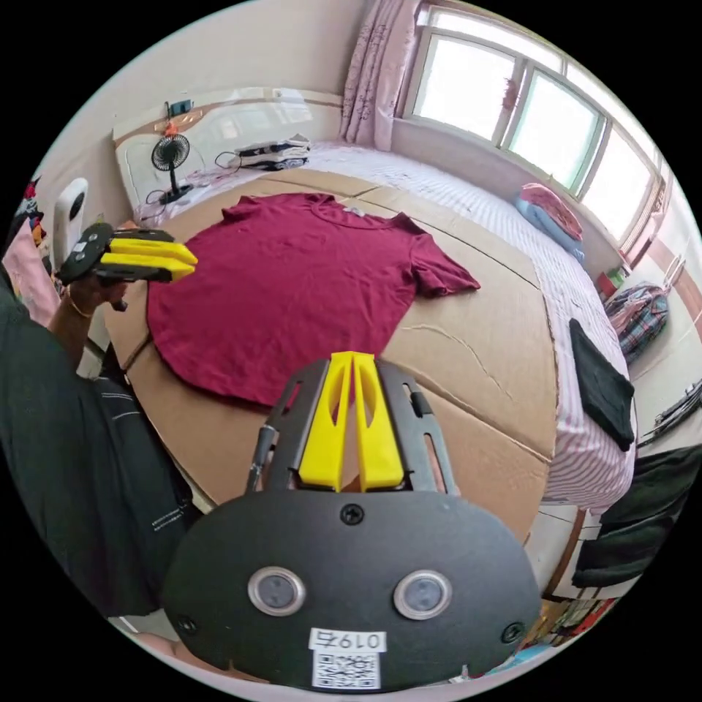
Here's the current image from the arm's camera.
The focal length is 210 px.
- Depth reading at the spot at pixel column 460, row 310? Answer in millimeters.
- 415 millimeters.
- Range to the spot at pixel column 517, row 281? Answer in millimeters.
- 539 millimeters.
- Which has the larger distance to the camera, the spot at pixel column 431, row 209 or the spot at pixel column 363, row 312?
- The spot at pixel column 431, row 209.
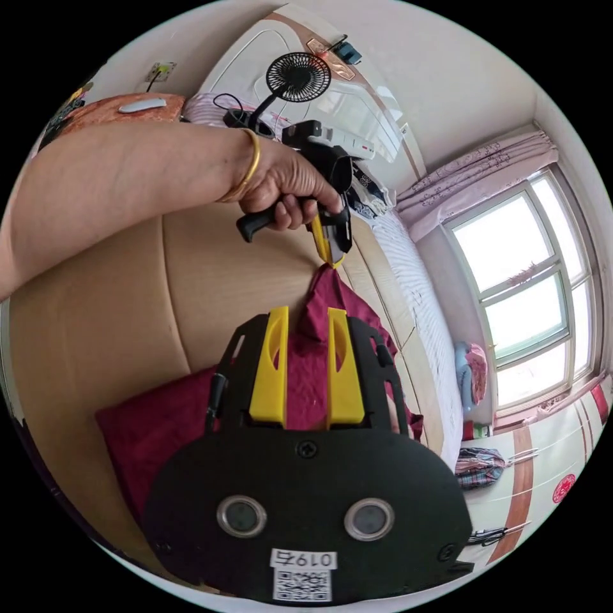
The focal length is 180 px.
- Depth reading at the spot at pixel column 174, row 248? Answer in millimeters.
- 208 millimeters.
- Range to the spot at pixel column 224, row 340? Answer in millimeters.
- 223 millimeters.
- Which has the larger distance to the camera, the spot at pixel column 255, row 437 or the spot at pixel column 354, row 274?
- The spot at pixel column 354, row 274.
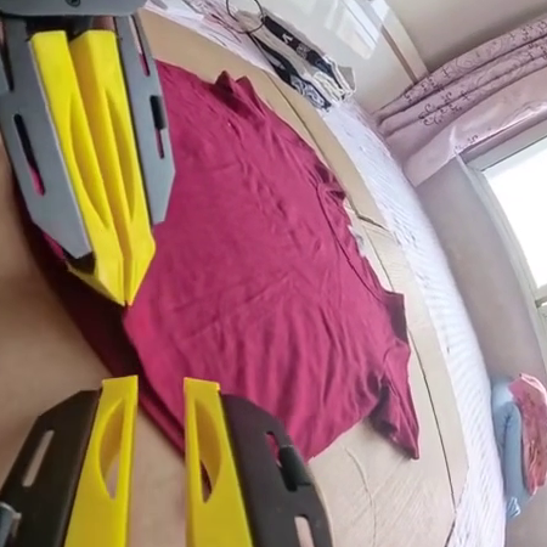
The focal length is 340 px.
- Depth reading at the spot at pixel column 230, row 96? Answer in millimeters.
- 653 millimeters.
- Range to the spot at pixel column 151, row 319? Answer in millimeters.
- 272 millimeters.
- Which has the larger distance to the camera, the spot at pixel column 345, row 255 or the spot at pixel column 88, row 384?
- The spot at pixel column 345, row 255.
